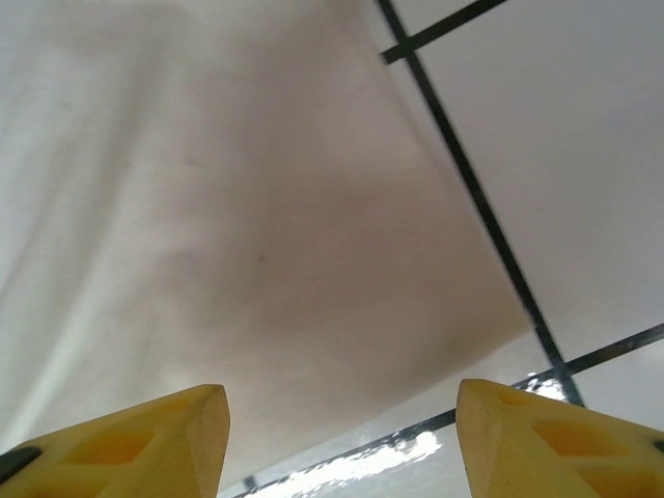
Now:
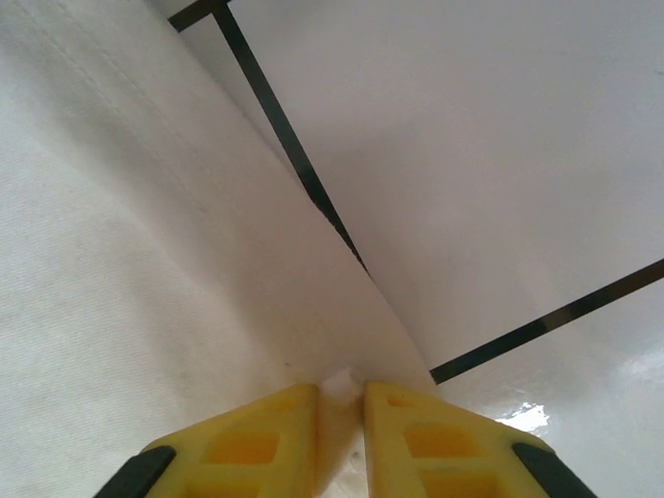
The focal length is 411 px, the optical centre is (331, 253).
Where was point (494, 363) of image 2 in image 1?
[473, 29]
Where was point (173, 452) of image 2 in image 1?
on the gripper
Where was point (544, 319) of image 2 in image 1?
out of view
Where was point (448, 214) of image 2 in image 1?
out of view
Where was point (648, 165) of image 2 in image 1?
out of view
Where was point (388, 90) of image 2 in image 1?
out of view
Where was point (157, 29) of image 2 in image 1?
out of view
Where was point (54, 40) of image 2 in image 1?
out of view
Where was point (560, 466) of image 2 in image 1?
on the gripper
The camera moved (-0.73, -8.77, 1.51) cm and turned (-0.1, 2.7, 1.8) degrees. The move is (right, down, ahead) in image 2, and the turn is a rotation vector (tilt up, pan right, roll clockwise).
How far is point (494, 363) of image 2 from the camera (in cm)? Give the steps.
Same point in image 1: (473, 29)
Lens distortion: small
Without the rotation = (473, 29) rotated by (0.1, -2.7, -1.8) degrees = (445, 27)
Parallax in y = 27 − 363 = -336 px
Pixels from centre = 27 − 253 = -226 px
Depth = (focal length × move down − pixels from centre × move ahead) ÷ parallax = (411 × (-8.77) − (-226) × 1.51) ÷ (-336) = (-3604.47 − (-341.26)) ÷ (-336) = -3263.21 ÷ (-336) = 9.7 cm
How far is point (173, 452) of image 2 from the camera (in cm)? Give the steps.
Same point in image 1: it moves with the camera, so can't triangulate
Depth by eye ≈ 6.3 cm
